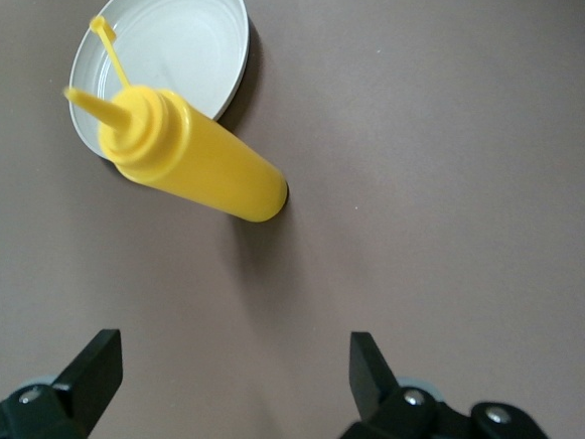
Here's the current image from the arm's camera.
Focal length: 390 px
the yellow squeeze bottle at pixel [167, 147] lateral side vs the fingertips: left
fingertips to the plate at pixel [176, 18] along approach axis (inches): 9
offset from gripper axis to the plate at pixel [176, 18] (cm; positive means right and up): [-7, 21]
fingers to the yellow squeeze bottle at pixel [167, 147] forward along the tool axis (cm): 2
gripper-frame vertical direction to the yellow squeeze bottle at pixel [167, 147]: up
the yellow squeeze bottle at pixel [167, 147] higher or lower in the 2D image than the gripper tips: higher
